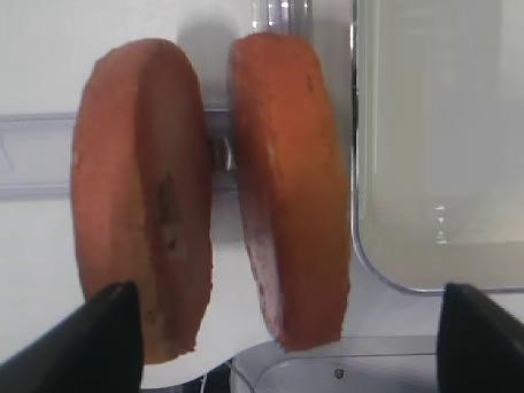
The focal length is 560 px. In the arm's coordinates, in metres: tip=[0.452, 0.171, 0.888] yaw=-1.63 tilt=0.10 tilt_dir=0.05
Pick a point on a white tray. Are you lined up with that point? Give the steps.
White tray: pixel (362, 155)
Spot straight below the gripper: (290, 278)
Error right in the picture ≈ 0.029 m
Error up in the picture ≈ 0.009 m
Picture right, in the arm's axes = (cos(yaw), sin(yaw)) = (cos(-1.63), sin(-1.63)) = (-0.059, -0.998)
Picture up, in the arm's axes = (-sin(yaw), cos(yaw)) = (0.998, -0.059)
Move = error right × picture right + error up × picture up = 0.029 × (-0.059, -0.998) + 0.009 × (0.998, -0.059) = (0.007, -0.029) m
New position = tip + move = (0.452, 0.171) + (0.007, -0.029) = (0.459, 0.142) m
Length of the move = √(0.007² + (-0.029)²) = 0.030 m
Lined up (within 0.02 m)? 0.030 ≥ 0.02, so no
